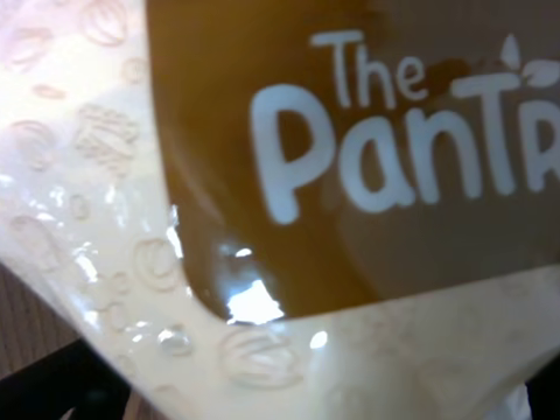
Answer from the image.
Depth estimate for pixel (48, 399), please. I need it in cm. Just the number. 7.2
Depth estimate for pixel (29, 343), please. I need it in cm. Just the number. 10.7
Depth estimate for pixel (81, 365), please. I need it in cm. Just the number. 7.8
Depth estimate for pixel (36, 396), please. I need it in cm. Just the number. 6.9
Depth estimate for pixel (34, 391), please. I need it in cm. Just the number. 6.8
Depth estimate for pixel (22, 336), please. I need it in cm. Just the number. 10.6
